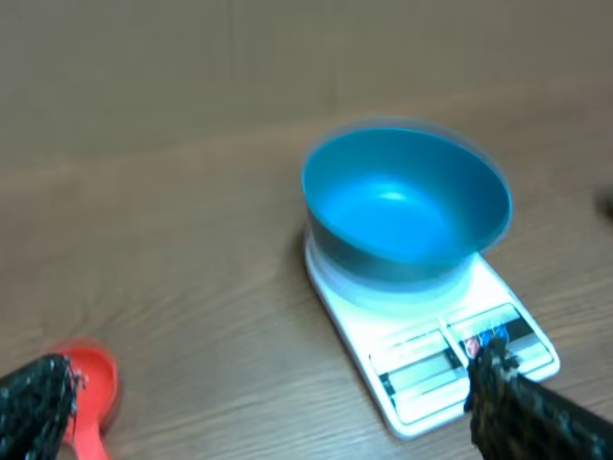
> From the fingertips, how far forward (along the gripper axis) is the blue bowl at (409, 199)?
Still 12.3 inches.
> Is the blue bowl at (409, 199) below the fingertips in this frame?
No.
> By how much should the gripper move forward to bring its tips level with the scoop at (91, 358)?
Roughly 6.6 inches ahead of the tips.
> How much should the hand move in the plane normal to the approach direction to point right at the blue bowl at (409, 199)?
The sideways and vertical offset from the gripper's axis to the blue bowl at (409, 199) is 5.2 inches to the right and 3.2 inches down.
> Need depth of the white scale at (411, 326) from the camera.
Depth: 13.2 inches.
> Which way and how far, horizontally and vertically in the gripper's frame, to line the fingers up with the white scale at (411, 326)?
It's 4.3 inches to the right and 5.7 inches down in the gripper's frame.
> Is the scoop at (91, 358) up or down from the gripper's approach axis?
In the tool frame, the vertical direction toward the scoop at (91, 358) is down.
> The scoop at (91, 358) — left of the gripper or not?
Yes
